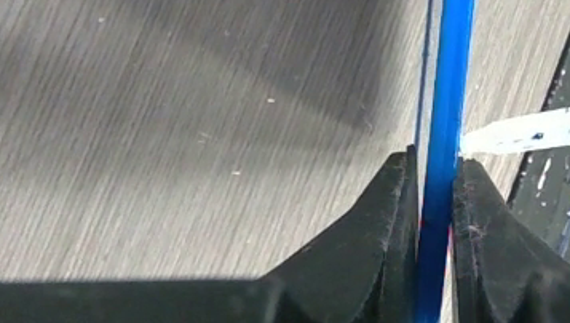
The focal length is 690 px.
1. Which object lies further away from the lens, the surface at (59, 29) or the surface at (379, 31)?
The surface at (379, 31)
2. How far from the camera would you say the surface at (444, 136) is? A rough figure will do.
125 millimetres
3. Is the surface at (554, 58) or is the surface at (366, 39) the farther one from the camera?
The surface at (554, 58)
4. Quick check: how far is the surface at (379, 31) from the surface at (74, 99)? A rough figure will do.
139 millimetres
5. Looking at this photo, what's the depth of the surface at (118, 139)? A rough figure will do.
289 millimetres
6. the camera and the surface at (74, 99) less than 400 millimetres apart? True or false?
True
